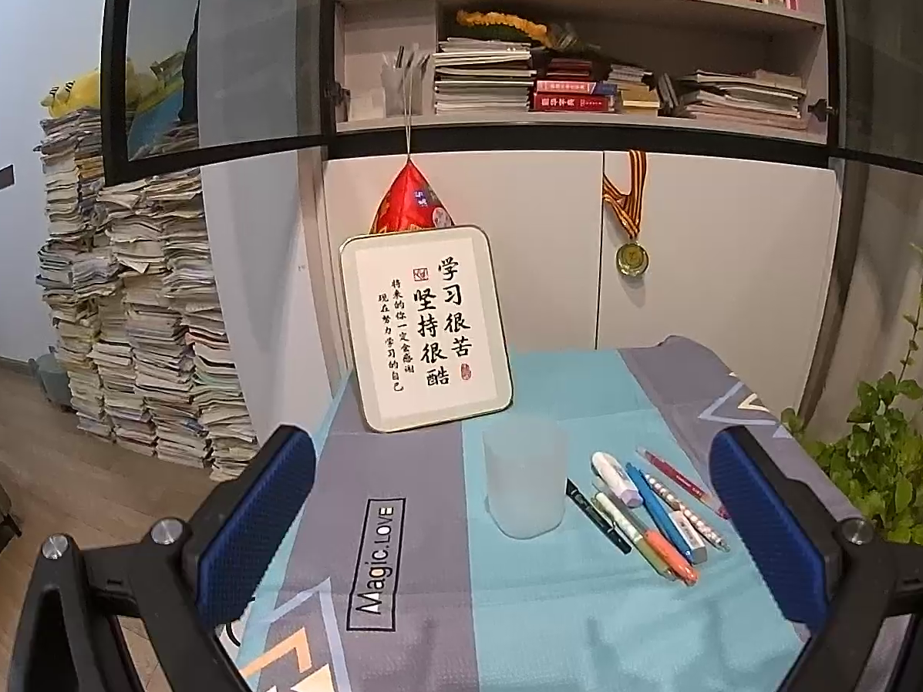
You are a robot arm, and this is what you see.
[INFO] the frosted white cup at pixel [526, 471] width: 6.8 centimeters
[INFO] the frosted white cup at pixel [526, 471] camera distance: 36.2 centimeters
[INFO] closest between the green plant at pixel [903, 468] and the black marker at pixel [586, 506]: the black marker
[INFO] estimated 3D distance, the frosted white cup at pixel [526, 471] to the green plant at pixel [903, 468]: 66.3 centimeters
